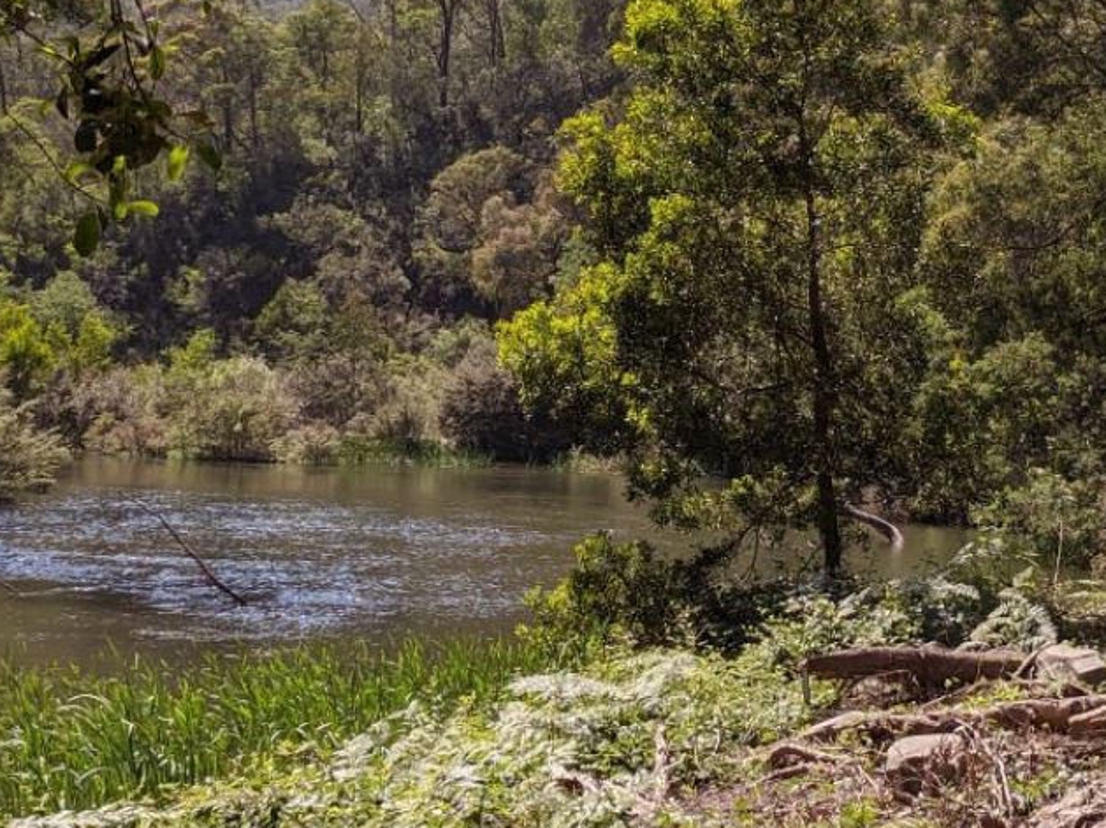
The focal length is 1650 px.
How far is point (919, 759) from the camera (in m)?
5.262
